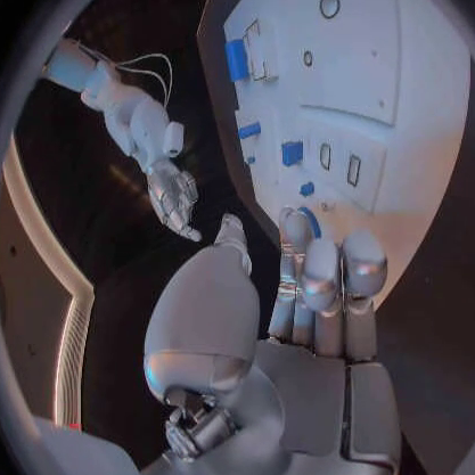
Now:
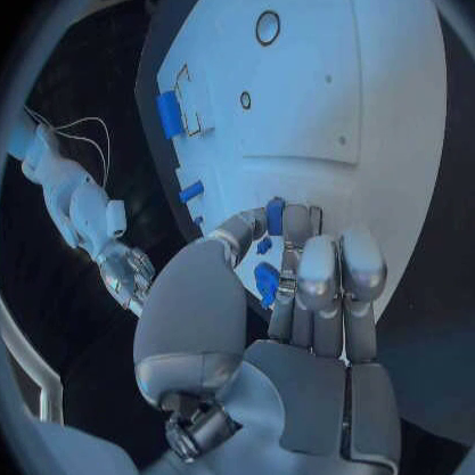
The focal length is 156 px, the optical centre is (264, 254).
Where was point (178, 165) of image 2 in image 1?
[237, 108]
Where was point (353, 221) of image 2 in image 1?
[385, 177]
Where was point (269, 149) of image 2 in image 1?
[323, 102]
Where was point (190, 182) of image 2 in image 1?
[249, 122]
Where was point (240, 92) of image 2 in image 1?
[304, 51]
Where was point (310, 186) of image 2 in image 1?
[353, 138]
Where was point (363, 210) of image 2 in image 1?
[395, 169]
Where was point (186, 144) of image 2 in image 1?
[249, 88]
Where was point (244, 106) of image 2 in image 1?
[306, 63]
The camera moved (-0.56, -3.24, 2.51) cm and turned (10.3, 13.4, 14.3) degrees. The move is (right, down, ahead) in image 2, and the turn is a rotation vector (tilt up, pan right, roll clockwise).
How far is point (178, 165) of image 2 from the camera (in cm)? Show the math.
In image 1: (237, 108)
Lens distortion: too large to triangulate
Depth by eye: about 26.8 cm
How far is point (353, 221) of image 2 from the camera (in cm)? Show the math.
In image 1: (385, 177)
Lens distortion: too large to triangulate
Depth by eye: about 10.6 cm
